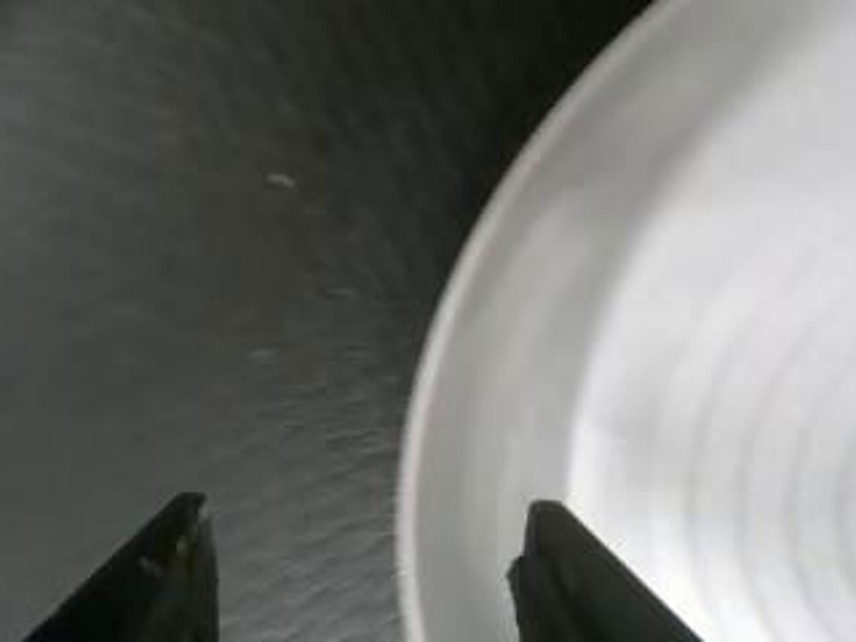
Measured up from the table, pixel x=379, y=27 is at 0.0 cm.
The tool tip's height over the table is 4.7 cm.
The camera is 13.4 cm above the table.
